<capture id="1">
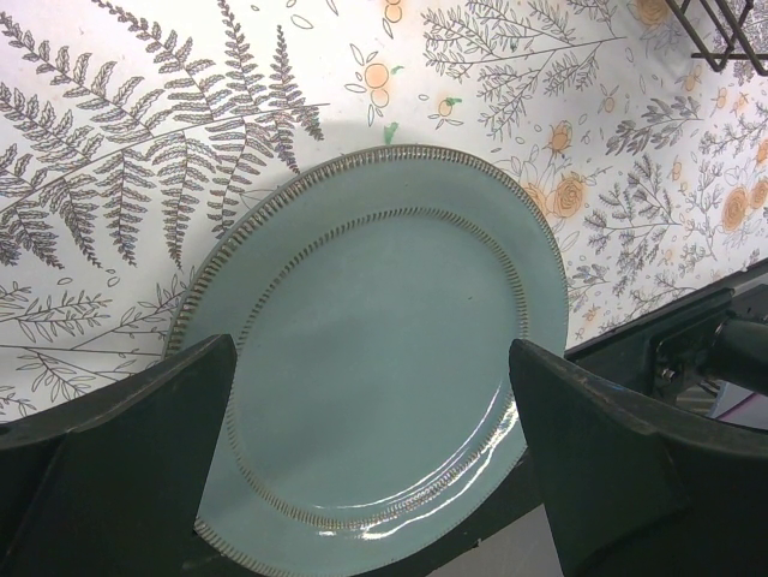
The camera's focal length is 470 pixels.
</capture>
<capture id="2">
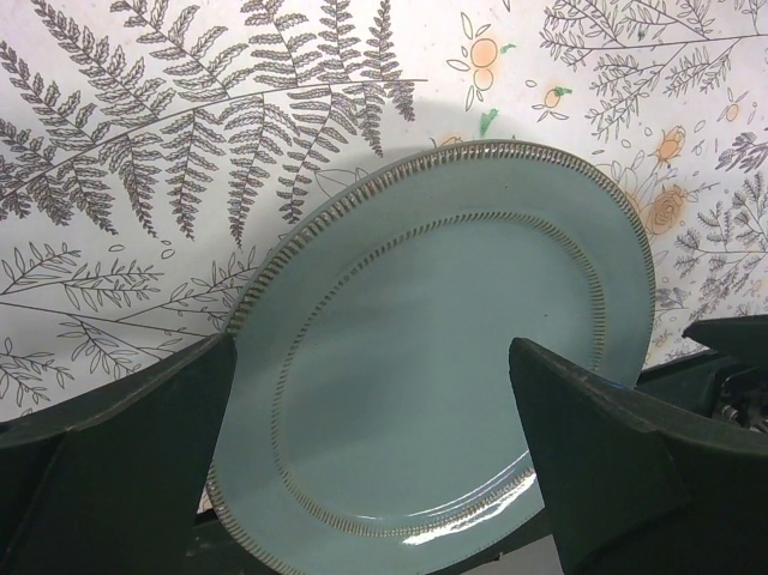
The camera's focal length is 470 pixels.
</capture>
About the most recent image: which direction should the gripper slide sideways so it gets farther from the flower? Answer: Left
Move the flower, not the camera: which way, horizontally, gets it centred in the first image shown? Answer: Left
